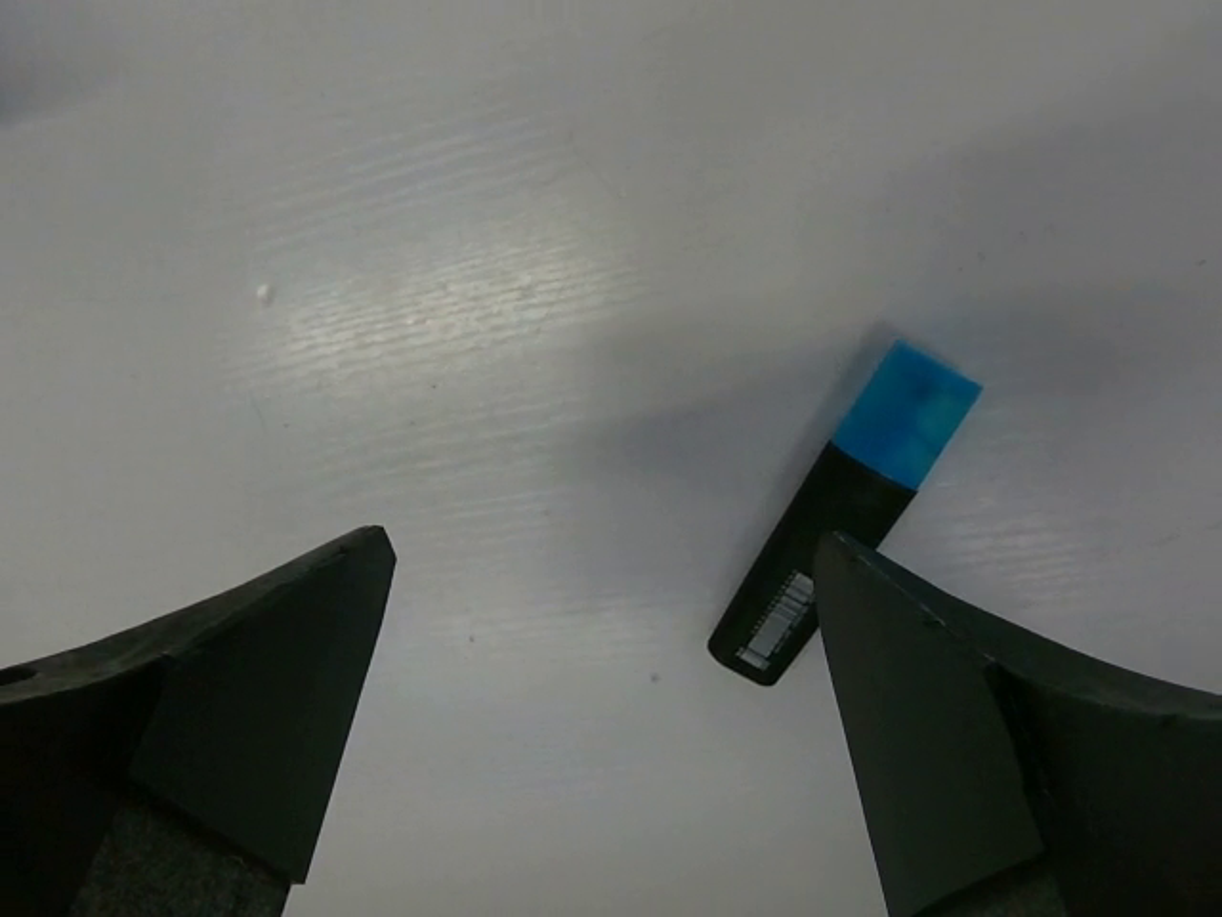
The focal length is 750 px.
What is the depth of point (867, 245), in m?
0.199
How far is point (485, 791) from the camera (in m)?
0.254
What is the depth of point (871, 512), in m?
0.201
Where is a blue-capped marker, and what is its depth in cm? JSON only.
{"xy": [841, 516], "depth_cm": 20.3}
